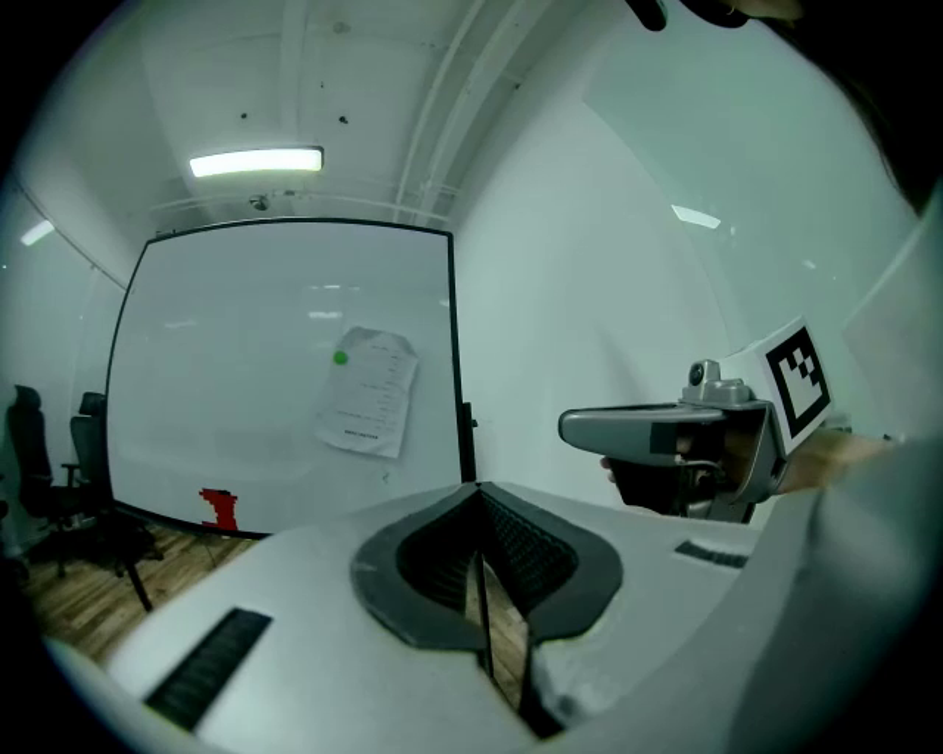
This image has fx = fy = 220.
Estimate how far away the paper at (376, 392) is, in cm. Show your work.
Physical size: about 20.8 cm
Edges: (326, 382), (409, 400)
Apparent size = sqrt((409 - 326)^2 + (400 - 382)^2) = 85 px
Distance from the camera = focal length * physical size / apparent size = 220 * 20.8 / 85 = 53.8 cm
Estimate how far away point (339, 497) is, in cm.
43.7
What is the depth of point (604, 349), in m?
0.69
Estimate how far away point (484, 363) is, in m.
1.37
